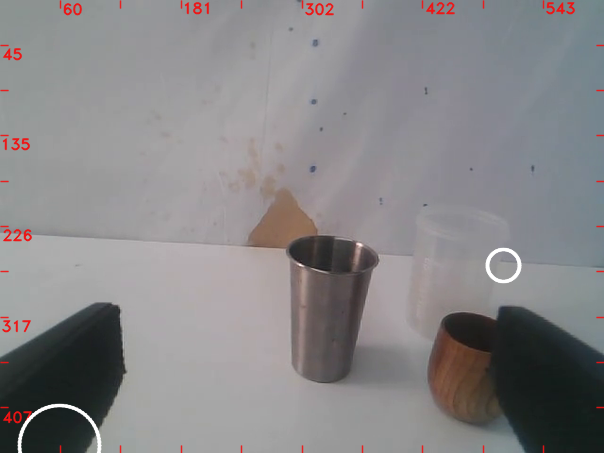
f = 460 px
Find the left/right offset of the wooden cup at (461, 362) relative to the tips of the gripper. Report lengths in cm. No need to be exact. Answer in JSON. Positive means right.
{"right_cm": 13}
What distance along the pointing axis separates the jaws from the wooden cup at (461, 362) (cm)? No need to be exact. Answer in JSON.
{"answer_cm": 22}
